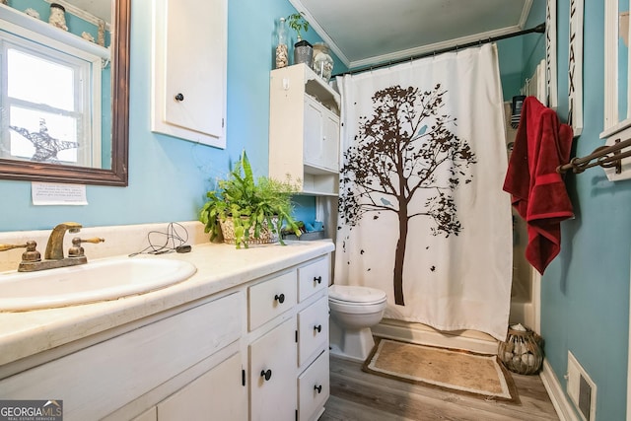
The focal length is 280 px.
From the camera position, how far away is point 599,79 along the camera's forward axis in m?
1.05

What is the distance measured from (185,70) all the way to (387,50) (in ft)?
7.21

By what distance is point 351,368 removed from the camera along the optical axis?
182cm

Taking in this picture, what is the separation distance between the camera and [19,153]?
807 millimetres

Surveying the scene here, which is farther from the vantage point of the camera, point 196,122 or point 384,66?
point 384,66

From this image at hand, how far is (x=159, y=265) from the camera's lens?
0.87 m

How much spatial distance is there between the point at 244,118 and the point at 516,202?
162 cm

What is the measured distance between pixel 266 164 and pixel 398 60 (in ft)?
4.47

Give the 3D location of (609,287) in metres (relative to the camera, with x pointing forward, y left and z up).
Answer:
(0.98, -1.02, -0.27)

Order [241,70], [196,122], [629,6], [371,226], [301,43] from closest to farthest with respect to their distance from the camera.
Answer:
1. [629,6]
2. [196,122]
3. [241,70]
4. [301,43]
5. [371,226]

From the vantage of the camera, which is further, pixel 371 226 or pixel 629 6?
pixel 371 226

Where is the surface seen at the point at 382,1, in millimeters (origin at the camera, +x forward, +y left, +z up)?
(2078, -491, 1543)

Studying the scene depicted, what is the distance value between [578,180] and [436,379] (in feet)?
4.29

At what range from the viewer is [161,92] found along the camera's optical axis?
115 centimetres

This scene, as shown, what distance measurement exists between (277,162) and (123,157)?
0.94 meters

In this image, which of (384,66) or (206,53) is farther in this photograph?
(384,66)

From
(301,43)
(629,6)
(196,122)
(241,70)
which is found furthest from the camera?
(301,43)

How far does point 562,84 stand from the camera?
144 centimetres

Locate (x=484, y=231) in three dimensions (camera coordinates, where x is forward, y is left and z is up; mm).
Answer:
(1984, -1192, -146)

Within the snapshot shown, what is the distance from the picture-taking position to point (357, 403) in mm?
1481

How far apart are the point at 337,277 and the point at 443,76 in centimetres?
176

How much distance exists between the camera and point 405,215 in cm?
219

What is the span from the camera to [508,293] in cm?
190
